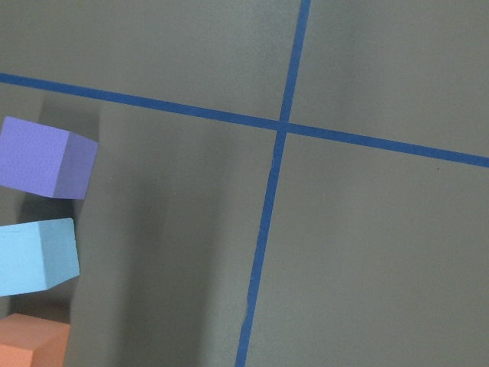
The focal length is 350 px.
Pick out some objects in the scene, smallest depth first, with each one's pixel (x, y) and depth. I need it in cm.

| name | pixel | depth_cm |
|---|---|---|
| light blue cube | [35, 256] | 29.7 |
| purple cube | [45, 160] | 30.9 |
| orange cube | [25, 341] | 31.2 |

